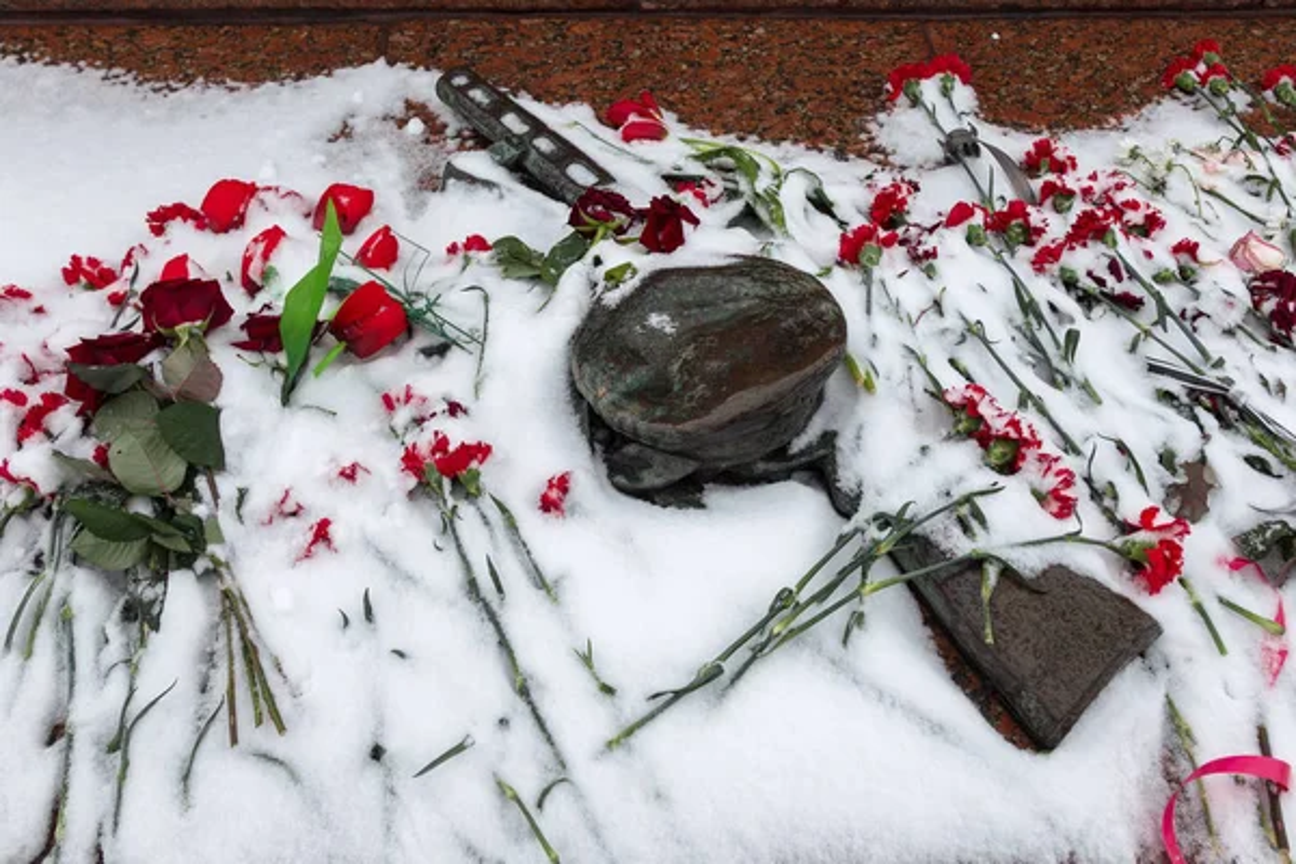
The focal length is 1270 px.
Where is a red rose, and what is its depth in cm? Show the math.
Position in the image: (106, 357)
Edge pixels: (63, 389), (154, 333)
Span in pixels = sqrt((154 - 63)**2 + (389 - 333)**2) = 107 px
Actual span ~ 8.0 cm
Distance from the camera = focal length * actual span / span in pixels = 1270 * 8.0 / 107 = 95.0 cm
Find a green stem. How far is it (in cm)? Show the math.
Position in the image: (1024, 389)
Edge pixels: (970, 322), (1078, 454)
Span in pixels = sqrt((1078 - 970)**2 + (454 - 322)**2) = 171 px
Actual span ~ 13.7 cm
Distance from the camera = focal length * actual span / span in pixels = 1270 * 13.7 / 171 = 101.7 cm
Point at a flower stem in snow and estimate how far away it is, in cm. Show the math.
Position in the image: (493, 623)
Edge pixels: (430, 484), (562, 767)
Span in pixels = sqrt((562 - 430)**2 + (767 - 484)**2) = 312 px
Actual span ~ 21.7 cm
Distance from the camera = focal length * actual span / span in pixels = 1270 * 21.7 / 312 = 88.3 cm
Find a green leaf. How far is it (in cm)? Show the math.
Position in the image: (307, 305)
Edge pixels: (281, 400), (331, 201)
Span in pixels = sqrt((331 - 281)**2 + (400 - 201)**2) = 205 px
Actual span ~ 15.8 cm
Distance from the camera = focal length * actual span / span in pixels = 1270 * 15.8 / 205 = 97.9 cm
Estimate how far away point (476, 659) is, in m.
0.890
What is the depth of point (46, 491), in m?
0.942
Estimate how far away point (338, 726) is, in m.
0.860
